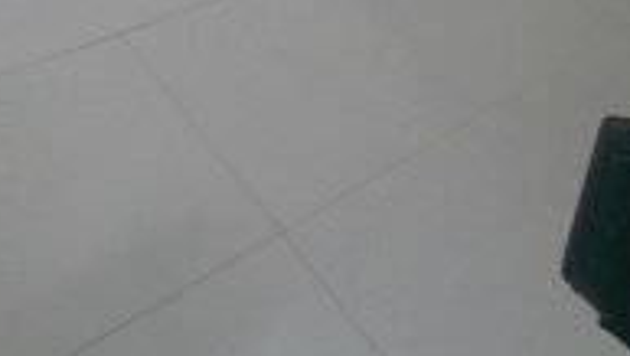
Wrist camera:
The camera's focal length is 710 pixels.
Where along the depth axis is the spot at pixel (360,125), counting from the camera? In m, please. about 0.27 m
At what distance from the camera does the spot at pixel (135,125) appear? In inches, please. about 9 in
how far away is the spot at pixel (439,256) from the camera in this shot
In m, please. about 0.25 m
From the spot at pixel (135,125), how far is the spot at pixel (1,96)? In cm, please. about 4 cm
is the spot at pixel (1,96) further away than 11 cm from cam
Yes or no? yes
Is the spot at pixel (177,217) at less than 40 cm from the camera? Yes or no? yes
